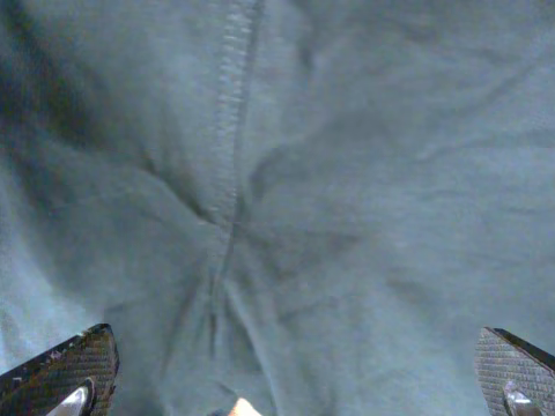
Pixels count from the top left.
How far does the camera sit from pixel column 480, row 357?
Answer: The camera is 9.0 cm from pixel column 480, row 357.
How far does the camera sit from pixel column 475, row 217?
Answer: The camera is 14.4 cm from pixel column 475, row 217.
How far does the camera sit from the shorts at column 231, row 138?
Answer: The camera is 17.2 cm from the shorts at column 231, row 138.
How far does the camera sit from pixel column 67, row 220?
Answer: The camera is 23.0 cm from pixel column 67, row 220.
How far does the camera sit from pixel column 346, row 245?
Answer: The camera is 16.9 cm from pixel column 346, row 245.
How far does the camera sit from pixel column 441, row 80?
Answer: The camera is 13.2 cm from pixel column 441, row 80.
